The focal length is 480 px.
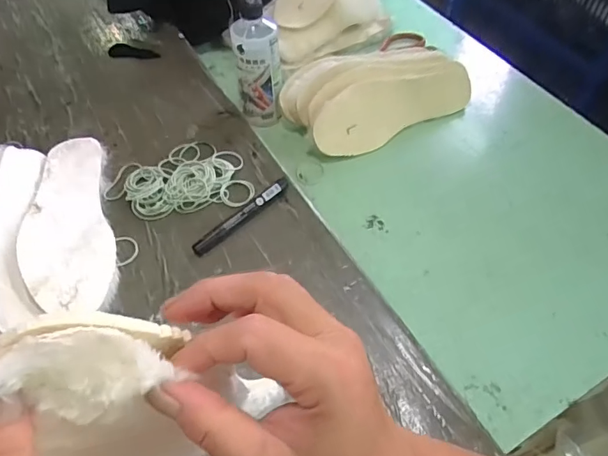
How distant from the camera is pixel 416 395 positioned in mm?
453

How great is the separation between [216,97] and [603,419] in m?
1.007

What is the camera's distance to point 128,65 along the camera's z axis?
0.794 meters

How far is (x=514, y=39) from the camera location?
157.3 centimetres

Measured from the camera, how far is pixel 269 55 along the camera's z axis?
2.184ft

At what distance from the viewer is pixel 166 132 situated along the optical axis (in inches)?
27.21

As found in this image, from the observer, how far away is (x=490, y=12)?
161.1cm

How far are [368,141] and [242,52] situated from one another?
0.712 ft

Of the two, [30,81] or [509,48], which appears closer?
[30,81]

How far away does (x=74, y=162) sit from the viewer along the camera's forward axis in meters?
0.638

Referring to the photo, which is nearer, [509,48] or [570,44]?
[570,44]

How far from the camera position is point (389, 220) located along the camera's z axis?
2.097 feet

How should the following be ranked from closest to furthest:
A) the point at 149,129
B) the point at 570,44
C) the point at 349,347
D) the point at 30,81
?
the point at 349,347 → the point at 149,129 → the point at 30,81 → the point at 570,44

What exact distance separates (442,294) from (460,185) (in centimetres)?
18.0

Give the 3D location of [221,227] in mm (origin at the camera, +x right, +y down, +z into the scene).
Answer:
(-98, 0, 569)

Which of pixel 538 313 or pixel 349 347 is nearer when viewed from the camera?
pixel 349 347

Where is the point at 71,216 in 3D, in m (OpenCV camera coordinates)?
(-0.277, -0.013, 0.585)

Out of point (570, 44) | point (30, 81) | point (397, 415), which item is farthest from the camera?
point (570, 44)

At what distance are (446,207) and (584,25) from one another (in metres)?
1.046

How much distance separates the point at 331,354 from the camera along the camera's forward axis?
198mm

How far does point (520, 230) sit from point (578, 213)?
7.9 centimetres

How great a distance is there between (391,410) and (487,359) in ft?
0.456

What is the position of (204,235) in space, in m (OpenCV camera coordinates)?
(-0.117, 0.009, 0.568)
